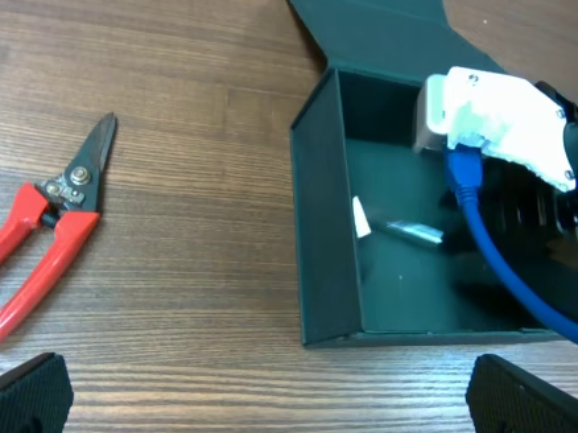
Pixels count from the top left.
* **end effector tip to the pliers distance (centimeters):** 23
